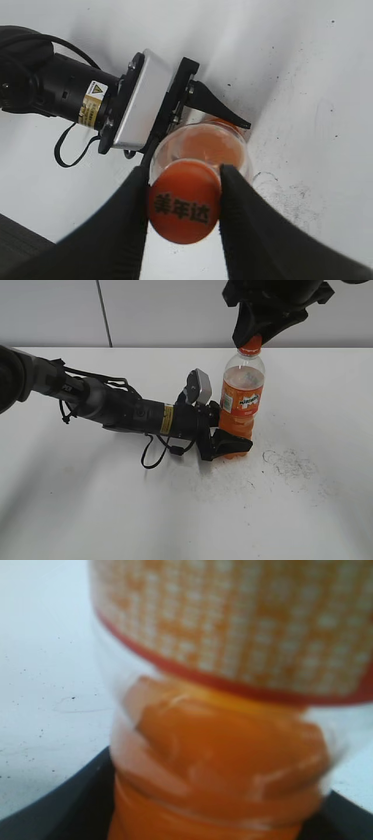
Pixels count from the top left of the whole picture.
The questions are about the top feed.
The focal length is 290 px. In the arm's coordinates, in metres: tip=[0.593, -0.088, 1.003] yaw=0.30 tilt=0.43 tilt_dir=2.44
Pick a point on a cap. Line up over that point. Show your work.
Cap: pixel (184, 202)
Where the gripper would land: (184, 189)
Error right in the image ≈ 0.004 m
Error up in the image ≈ -0.001 m
Image right, in the arm's axes = (cos(yaw), sin(yaw)) = (cos(0.30), sin(0.30)) = (0.955, 0.296)
Image up, in the arm's axes = (-sin(yaw), cos(yaw)) = (-0.296, 0.955)
Move = error right × image right + error up × image up = 0.004 × (0.955, 0.296) + (-0.001) × (-0.296, 0.955) = (0.004, 0.000) m
Target = tip + move = (0.593, -0.088) + (0.004, 0.000) = (0.597, -0.088) m
Length of the move = √(0.004² + 0.000²) = 0.004 m
Lined up already (within 0.02 m)? 0.004 < 0.02, so yes
